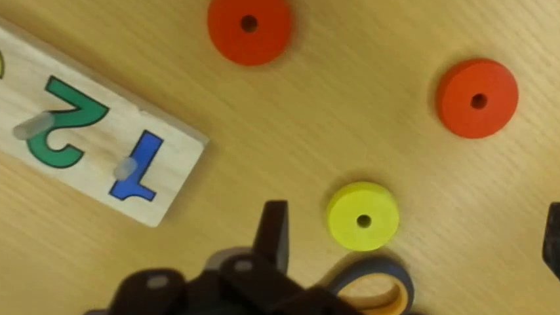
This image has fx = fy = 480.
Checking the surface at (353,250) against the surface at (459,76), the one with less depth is the surface at (459,76).
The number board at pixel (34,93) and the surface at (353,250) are 17 centimeters apart.
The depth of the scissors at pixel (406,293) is 25 centimeters.
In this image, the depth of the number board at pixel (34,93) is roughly 23 centimeters.
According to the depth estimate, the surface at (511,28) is 21 centimeters from the camera.
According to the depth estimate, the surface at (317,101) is 23 centimeters from the camera.
